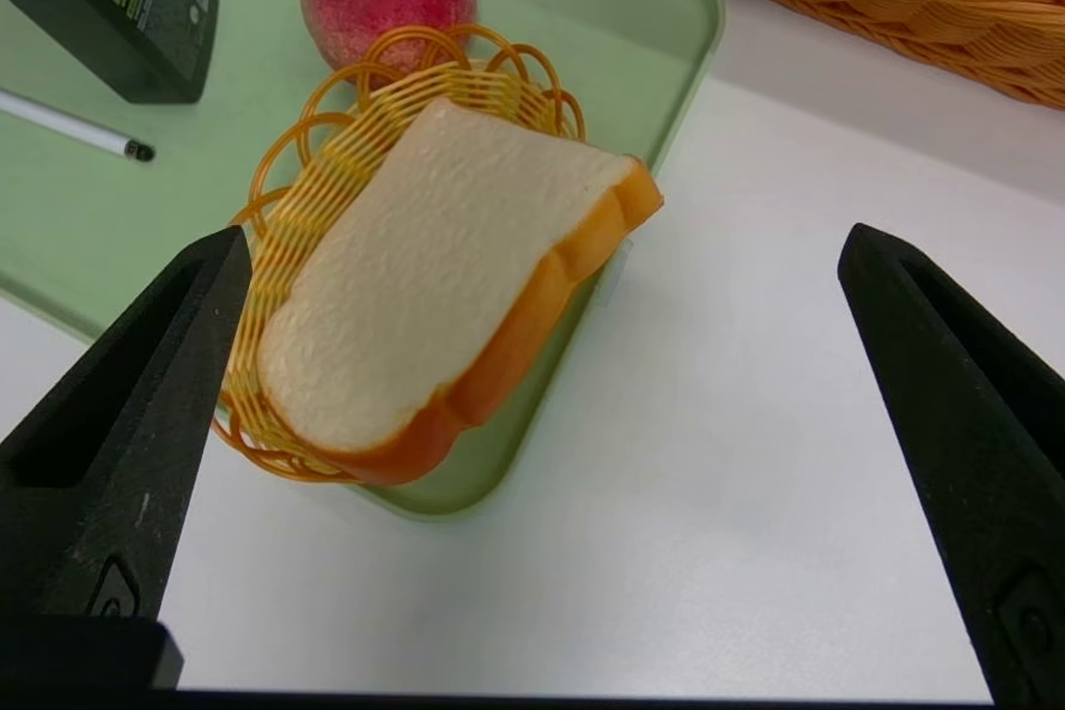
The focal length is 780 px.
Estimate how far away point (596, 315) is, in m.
0.32
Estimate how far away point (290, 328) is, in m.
0.28
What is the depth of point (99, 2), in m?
0.29
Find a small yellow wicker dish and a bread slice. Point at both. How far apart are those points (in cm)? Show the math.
Small yellow wicker dish: at (291, 214), depth ≈ 29.9 cm
Bread slice: at (498, 208), depth ≈ 25.5 cm
Difference in the image plane ≈ 7.8 cm
Depth difference = 29.9 - 25.5 = 4.4 cm
Distance = √(difference in the image plane² + depth difference²) = √(7.8² + 4.4²) = 9.0 cm
